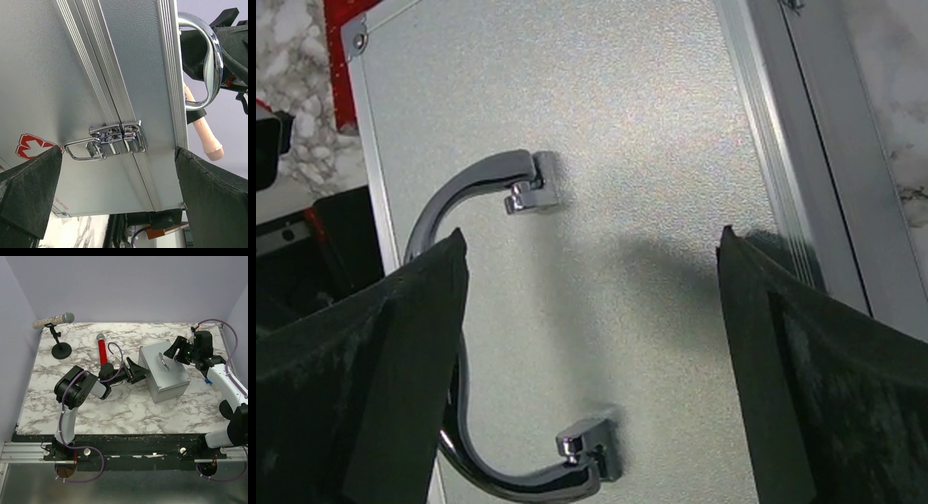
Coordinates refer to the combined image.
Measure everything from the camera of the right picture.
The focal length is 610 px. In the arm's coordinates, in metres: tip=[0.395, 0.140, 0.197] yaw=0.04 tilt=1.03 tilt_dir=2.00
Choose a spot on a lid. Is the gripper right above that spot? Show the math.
Lid: at (644, 76)
Going straight down, the gripper lands at: (637, 244)
Error right in the image: about 0.005 m
Error up in the image: about 0.046 m
Image right, in the arm's axes = (cos(yaw), sin(yaw)) = (cos(0.04), sin(0.04)) = (0.999, 0.040)
Image up, in the arm's axes = (-sin(yaw), cos(yaw)) = (-0.040, 0.999)
Move = error right * image right + error up * image up = 0.005 * (0.999, 0.040) + 0.046 * (-0.040, 0.999) = (0.003, 0.046) m
Goal = tip + move = (0.395, 0.140) + (0.003, 0.046) = (0.398, 0.186) m
Distance to move = sqrt(0.003^2 + 0.046^2) = 0.046 m
Lined up (within 0.02 m)? 0.046 >= 0.02, so no
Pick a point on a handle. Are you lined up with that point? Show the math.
Handle: at (478, 470)
Going straight down, the gripper lands at: (637, 244)
Error right in the image: about -0.031 m
Error up in the image: about -0.058 m
Image right, in the arm's axes = (cos(yaw), sin(yaw)) = (cos(0.04), sin(0.04)) = (0.999, 0.040)
Image up, in the arm's axes = (-sin(yaw), cos(yaw)) = (-0.040, 0.999)
Move = error right * image right + error up * image up = -0.031 * (0.999, 0.040) + (-0.058) * (-0.040, 0.999) = (-0.029, -0.059) m
Goal = tip + move = (0.395, 0.140) + (-0.029, -0.059) = (0.366, 0.081) m
Distance to move = sqrt((-0.029)^2 + (-0.059)^2) = 0.066 m
Lined up (within 0.02 m)? 0.066 >= 0.02, so no
